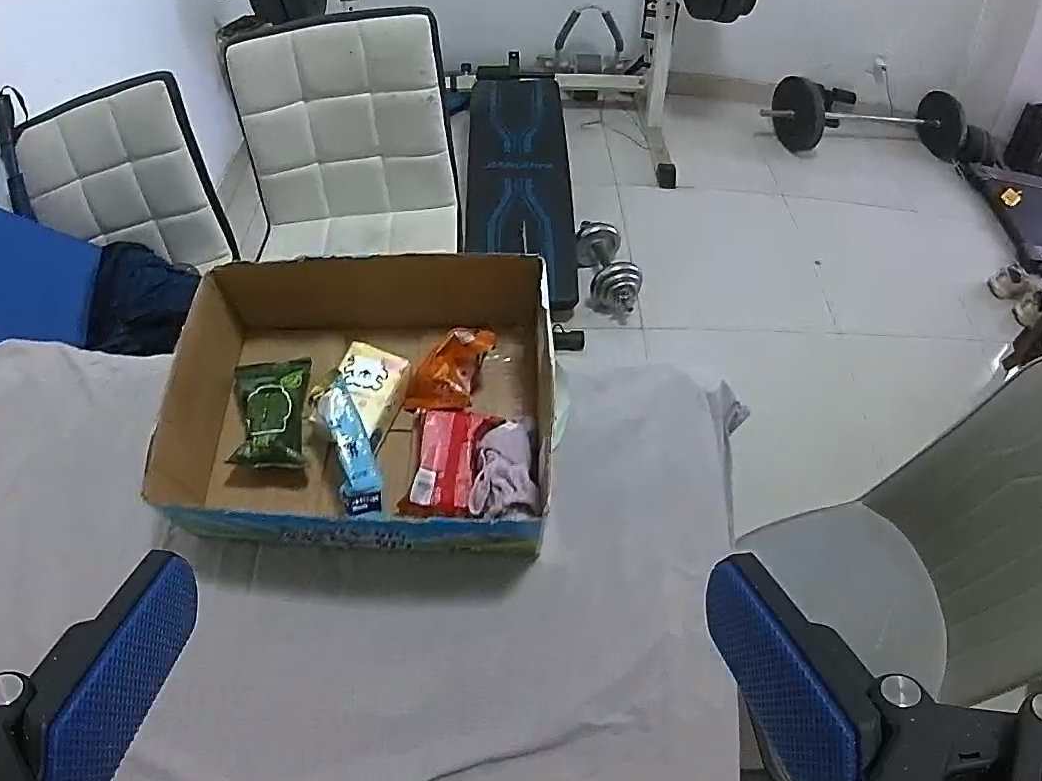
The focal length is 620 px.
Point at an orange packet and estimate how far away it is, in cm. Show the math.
Pixel: (440, 384)
Edges: (433, 409), (467, 329)
Size in the image = √((467 - 433)² + (409 - 329)²) = 87 px
Real size ≈ 8.2 cm
Depth = focal length · real size / size in the image = 620 · 8.2 / 87 = 58.4 cm
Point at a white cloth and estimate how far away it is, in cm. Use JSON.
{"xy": [429, 777], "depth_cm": 42.0}
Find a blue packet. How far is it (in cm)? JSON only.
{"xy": [362, 479], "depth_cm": 52.0}
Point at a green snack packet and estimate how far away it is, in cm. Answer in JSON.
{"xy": [267, 389], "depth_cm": 59.1}
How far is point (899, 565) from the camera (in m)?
0.724
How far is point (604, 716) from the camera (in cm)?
43.8
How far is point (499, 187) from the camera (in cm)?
163.7
